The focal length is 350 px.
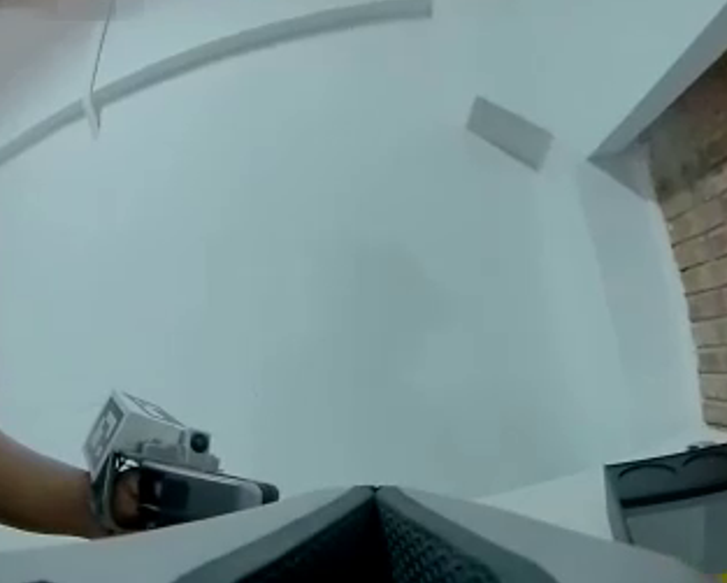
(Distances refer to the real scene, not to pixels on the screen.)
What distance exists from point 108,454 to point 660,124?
108.9cm

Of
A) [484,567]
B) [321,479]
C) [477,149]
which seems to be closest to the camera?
[484,567]

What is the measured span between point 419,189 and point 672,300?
698 mm

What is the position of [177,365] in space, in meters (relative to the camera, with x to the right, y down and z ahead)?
(-0.521, 0.201, 0.908)

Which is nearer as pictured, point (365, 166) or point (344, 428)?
point (344, 428)

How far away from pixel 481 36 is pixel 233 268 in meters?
1.051

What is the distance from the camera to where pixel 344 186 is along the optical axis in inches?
37.87

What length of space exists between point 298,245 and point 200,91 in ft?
2.277

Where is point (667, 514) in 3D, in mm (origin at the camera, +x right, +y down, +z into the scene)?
(348, 250, 273)

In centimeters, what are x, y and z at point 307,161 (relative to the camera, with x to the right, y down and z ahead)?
(-16.2, -37.6, 98.8)

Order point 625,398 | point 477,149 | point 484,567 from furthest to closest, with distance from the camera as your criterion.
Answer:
point 477,149 → point 625,398 → point 484,567

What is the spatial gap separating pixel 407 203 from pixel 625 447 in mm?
820

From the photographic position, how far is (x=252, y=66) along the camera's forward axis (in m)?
1.079

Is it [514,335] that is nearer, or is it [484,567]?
[484,567]

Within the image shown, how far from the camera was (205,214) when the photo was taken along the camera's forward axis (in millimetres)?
983

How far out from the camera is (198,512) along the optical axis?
0.196 metres

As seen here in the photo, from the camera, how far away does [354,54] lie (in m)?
1.056

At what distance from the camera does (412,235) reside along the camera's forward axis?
91.8 centimetres

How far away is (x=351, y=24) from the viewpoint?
109.2 centimetres

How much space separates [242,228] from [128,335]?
468 mm

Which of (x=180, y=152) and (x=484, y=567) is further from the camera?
(x=180, y=152)

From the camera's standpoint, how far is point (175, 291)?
0.947 m

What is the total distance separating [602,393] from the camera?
70.9 centimetres
